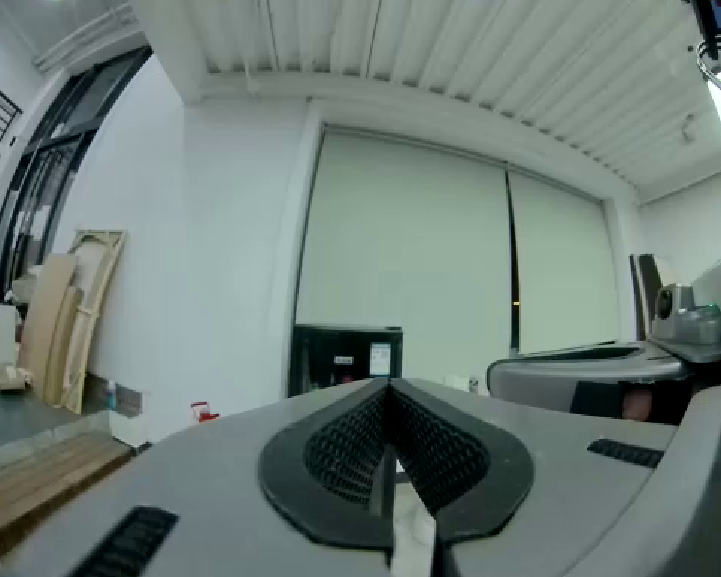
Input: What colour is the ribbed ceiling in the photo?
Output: White
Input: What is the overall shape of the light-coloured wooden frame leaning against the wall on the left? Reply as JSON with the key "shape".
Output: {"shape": "rectangular"}
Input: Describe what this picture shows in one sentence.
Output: A wide-angle view from a grey and black gripper shows a white-walled room with large pale blinds, a small black appliance and some boards leaning against the wall on the left.
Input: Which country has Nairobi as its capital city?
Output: Nairobi is the capital of Kenya.
Input: Which is nearest the camera out of the fridge at column 344, row 359 and point column 494, row 186? Use a full sentence.
Output: The fridge at column 344, row 359 is closer to the camera.
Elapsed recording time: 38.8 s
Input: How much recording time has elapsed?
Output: 38.8 s
